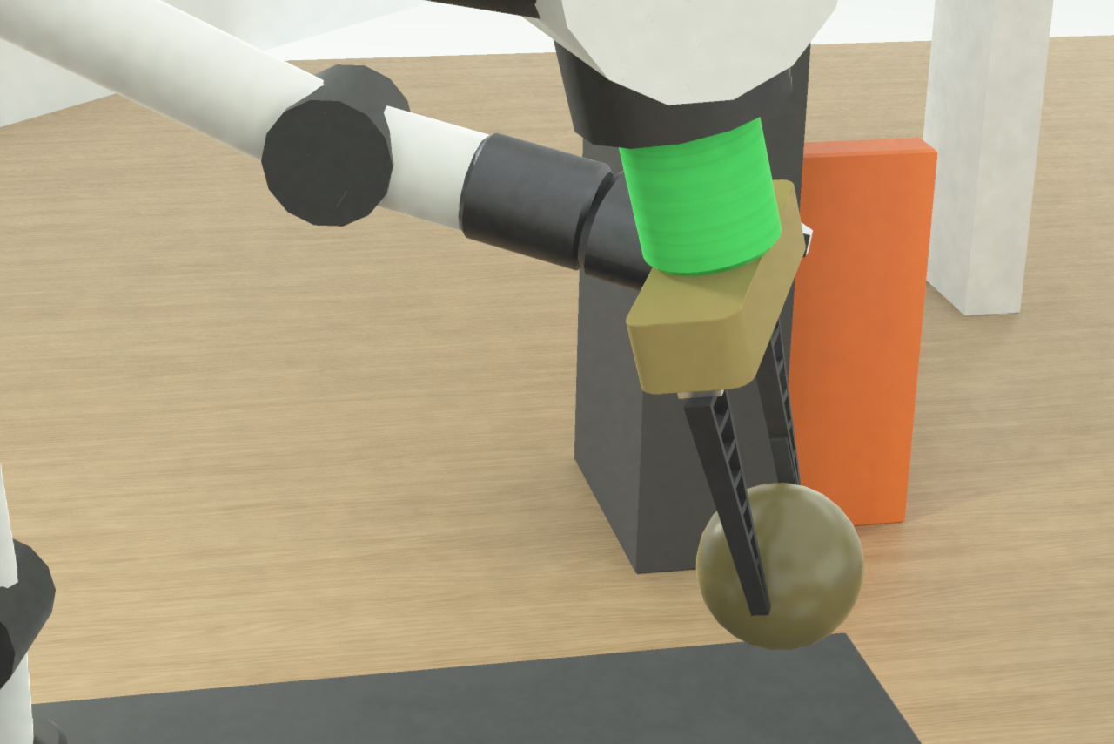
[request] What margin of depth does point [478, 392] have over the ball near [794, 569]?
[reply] 272 cm
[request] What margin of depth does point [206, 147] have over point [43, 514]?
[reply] 169 cm
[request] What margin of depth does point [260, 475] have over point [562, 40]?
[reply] 250 cm
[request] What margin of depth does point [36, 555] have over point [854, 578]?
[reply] 26 cm
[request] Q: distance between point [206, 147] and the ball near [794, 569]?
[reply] 409 cm
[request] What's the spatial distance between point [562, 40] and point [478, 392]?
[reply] 282 cm
